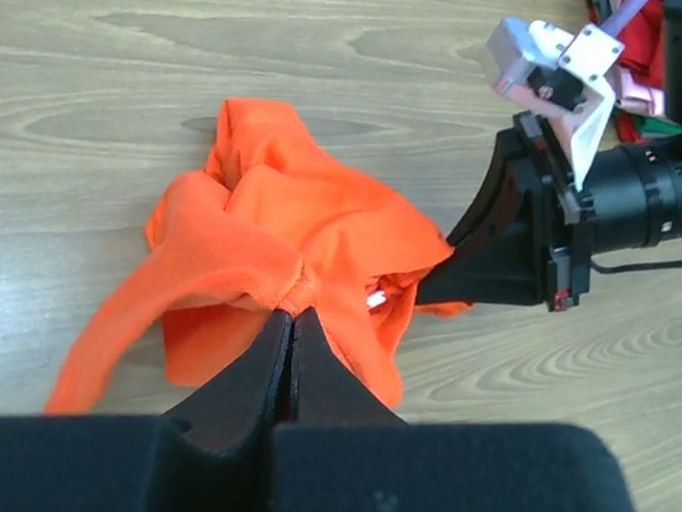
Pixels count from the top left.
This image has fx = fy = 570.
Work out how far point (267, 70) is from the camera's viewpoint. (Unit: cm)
Roughly 41.4 cm
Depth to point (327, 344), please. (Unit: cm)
Roughly 11.4 cm
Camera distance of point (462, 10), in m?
Roughly 0.516 m
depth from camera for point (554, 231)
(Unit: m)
Roughly 0.305 m
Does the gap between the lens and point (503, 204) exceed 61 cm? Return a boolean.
False
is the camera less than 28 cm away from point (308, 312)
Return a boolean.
True
